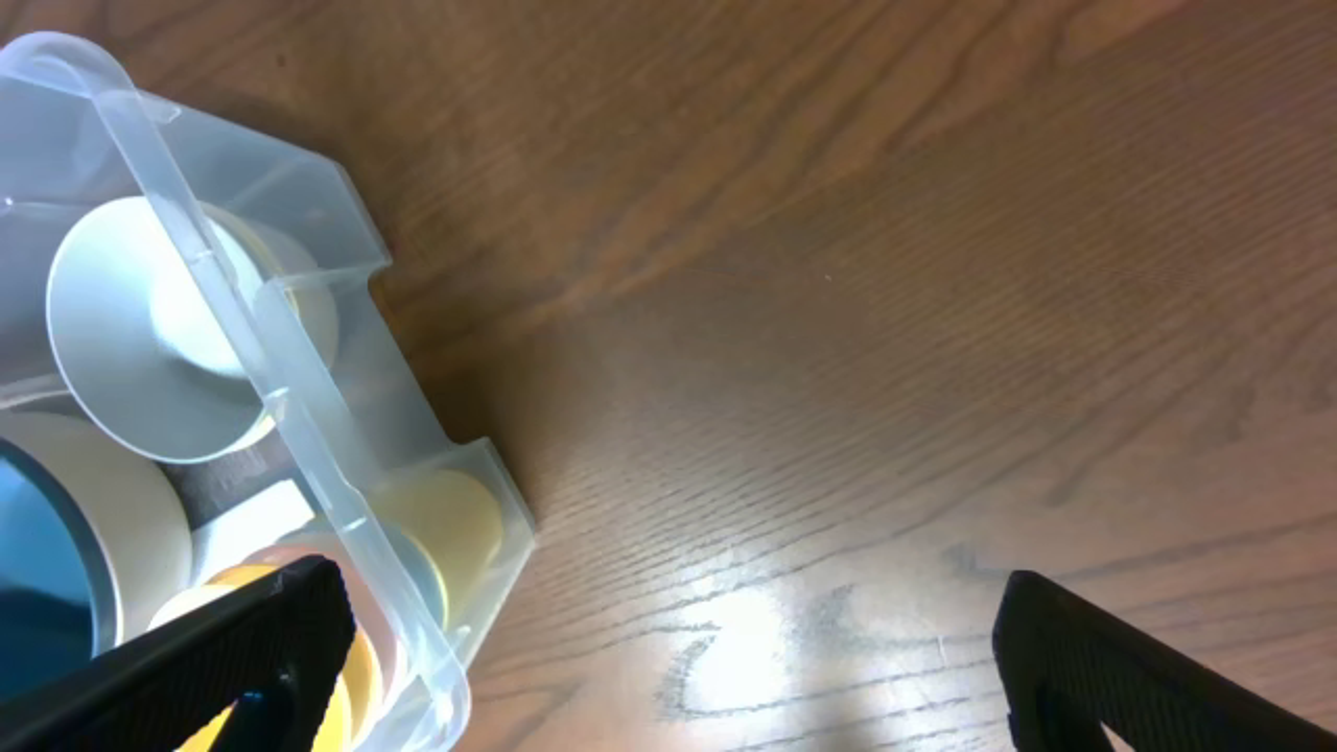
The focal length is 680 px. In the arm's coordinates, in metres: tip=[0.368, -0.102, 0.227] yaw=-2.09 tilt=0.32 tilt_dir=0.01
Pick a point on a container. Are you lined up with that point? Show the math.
Container: at (266, 195)
Going straight down, the gripper lands at: (746, 369)
Error right in the image ≈ -0.214 m
Error up in the image ≈ 0.080 m
Image right, in the arm's axes = (cos(yaw), sin(yaw)) = (cos(-2.09), sin(-2.09)) = (-0.496, -0.868)
Image up, in the arm's axes = (-sin(yaw), cos(yaw)) = (0.868, -0.496)
Move = error right × image right + error up × image up = -0.214 × (-0.496, -0.868) + 0.080 × (0.868, -0.496) = (0.176, 0.146) m
Goal = tip + move = (0.368, -0.102) + (0.176, 0.146) = (0.544, 0.044) m
Distance to move = √(0.176² + 0.146²) = 0.229 m
Lined up (within 0.02 m)? 0.229 ≥ 0.02, so no
